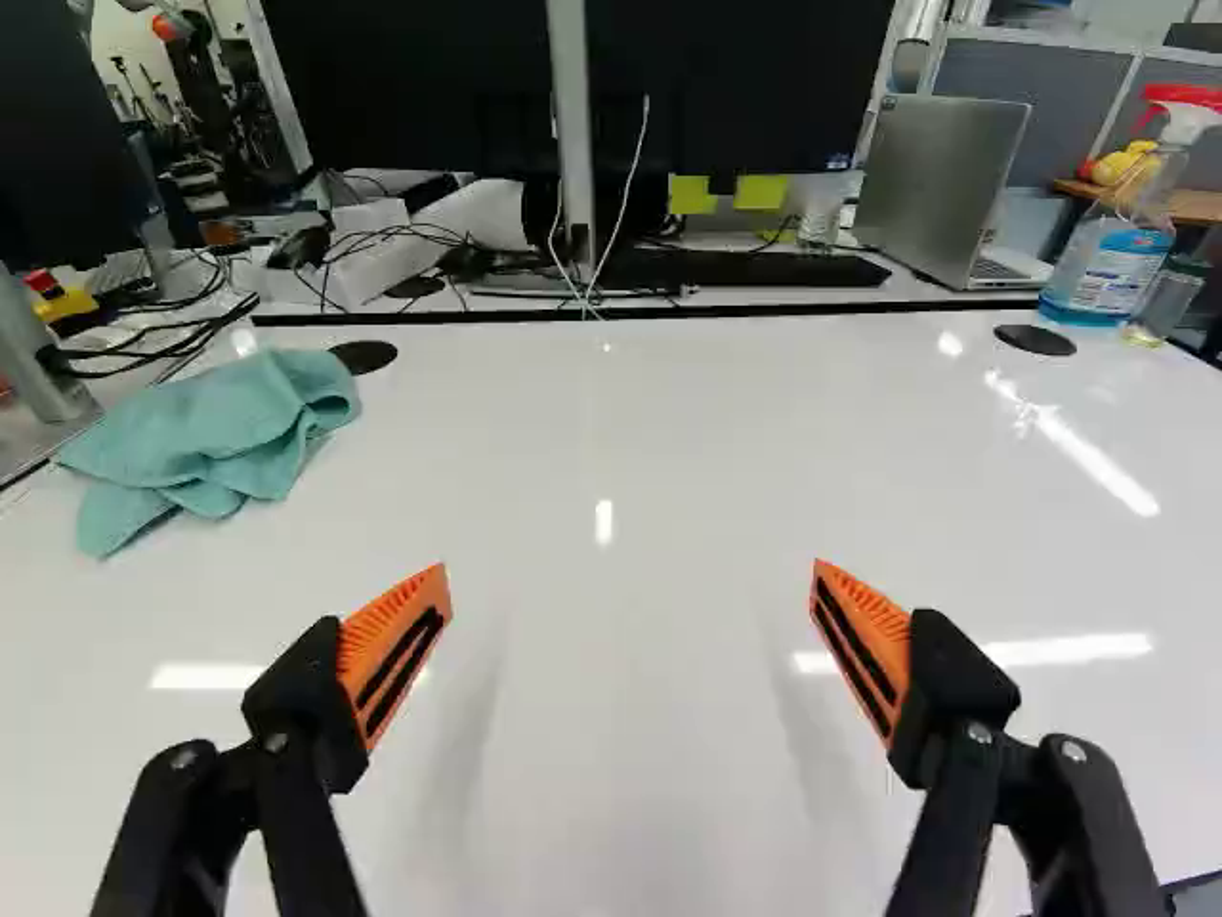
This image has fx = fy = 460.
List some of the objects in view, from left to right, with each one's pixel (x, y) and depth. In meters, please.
1. teal cloth: [214, 440], 0.334 m
2. black computer monitor: [445, 85], 0.576 m
3. black keyboard: [631, 268], 0.686 m
4. yellow sticky note: [690, 195], 0.709 m
5. yellow sticky note: [753, 191], 0.720 m
6. black computer monitor: [753, 86], 0.595 m
7. silver laptop: [936, 174], 0.672 m
8. black keyboard: [984, 268], 0.713 m
9. clear spray bottle: [1116, 251], 0.546 m

